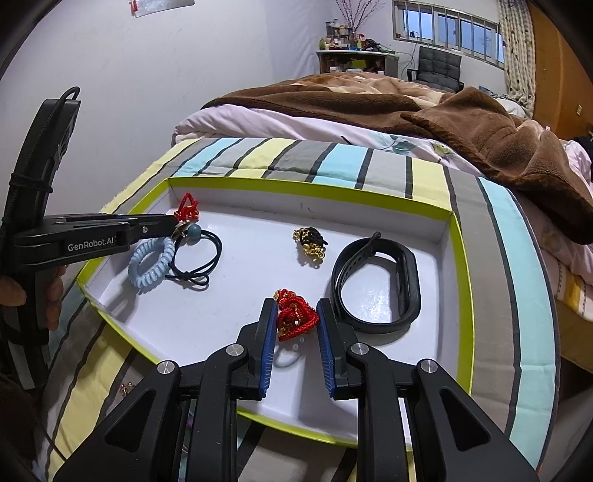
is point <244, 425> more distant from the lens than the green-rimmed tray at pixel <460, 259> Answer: nope
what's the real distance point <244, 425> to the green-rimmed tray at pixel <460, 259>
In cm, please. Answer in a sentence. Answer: The distance from point <244, 425> to the green-rimmed tray at pixel <460, 259> is 16.0 centimetres.
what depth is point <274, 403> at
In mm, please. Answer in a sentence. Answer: Relative to the camera, point <274, 403> sits at a depth of 101 millimetres.
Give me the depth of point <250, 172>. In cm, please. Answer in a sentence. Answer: The estimated depth of point <250, 172> from the camera is 25.4 centimetres.
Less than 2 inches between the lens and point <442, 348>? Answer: nope
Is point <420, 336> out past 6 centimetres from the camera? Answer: yep
